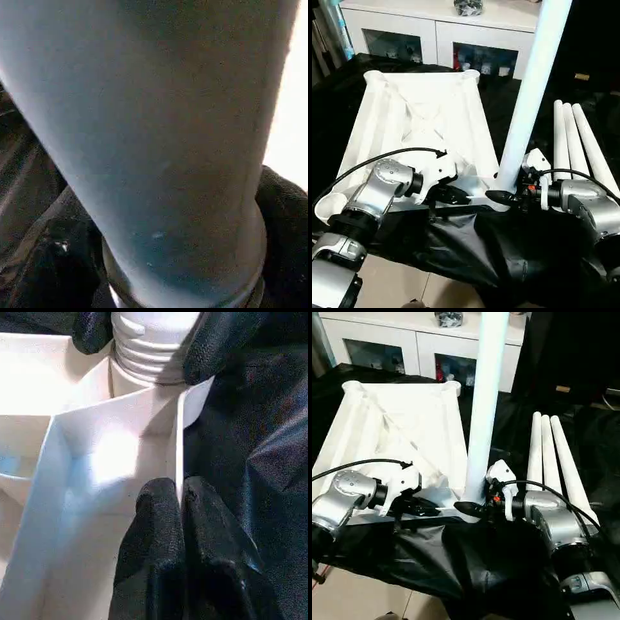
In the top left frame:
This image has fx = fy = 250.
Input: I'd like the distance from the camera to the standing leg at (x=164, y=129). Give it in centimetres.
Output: around 4.4 centimetres
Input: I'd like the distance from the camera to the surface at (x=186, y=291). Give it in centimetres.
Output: around 7.4 centimetres
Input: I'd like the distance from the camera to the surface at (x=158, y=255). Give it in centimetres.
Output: around 6.5 centimetres
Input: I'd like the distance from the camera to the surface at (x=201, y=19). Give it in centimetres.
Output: around 3.5 centimetres
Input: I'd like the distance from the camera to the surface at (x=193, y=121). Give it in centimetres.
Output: around 4.3 centimetres
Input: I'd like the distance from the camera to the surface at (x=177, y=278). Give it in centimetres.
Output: around 7.1 centimetres
